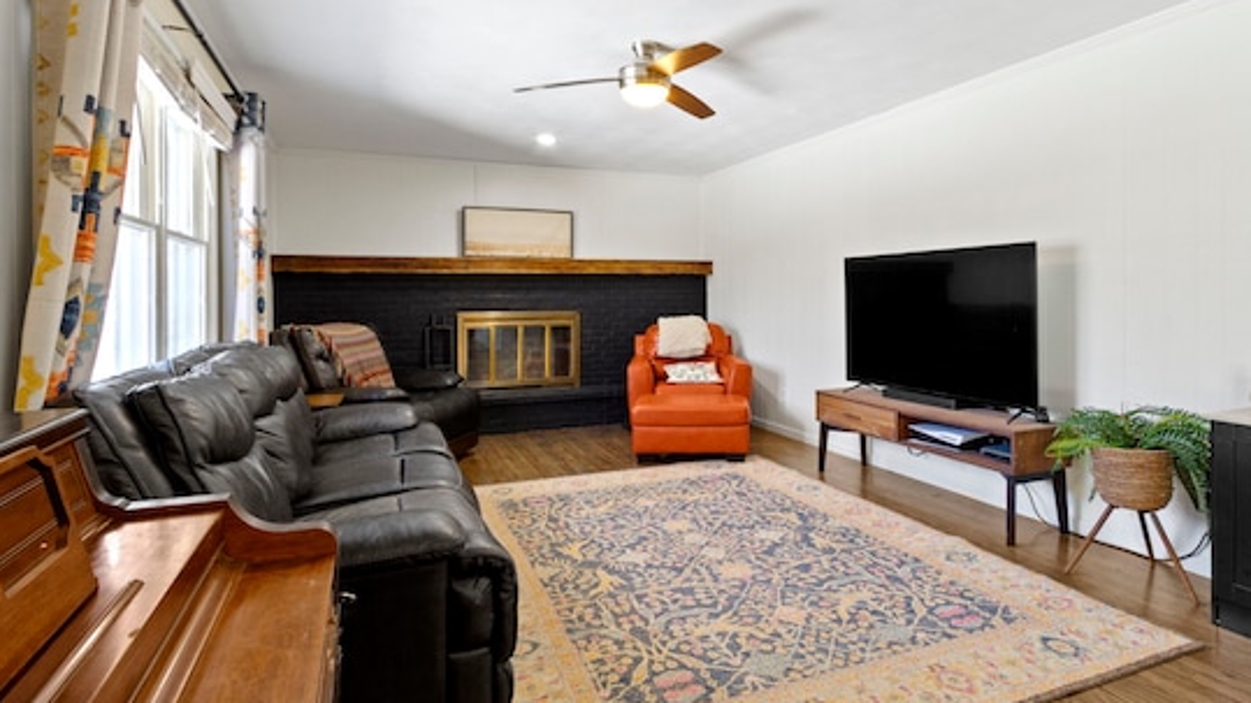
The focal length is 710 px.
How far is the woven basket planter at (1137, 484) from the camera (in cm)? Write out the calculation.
Endpoints: (1093, 480), (1174, 480)
Actual size ≈ 30.7 cm
Size in the image = 1174 − 1093 = 81 px
Depth = focal length × actual size / size in the image = 710 × 30.7 / 81 = 269.1 cm
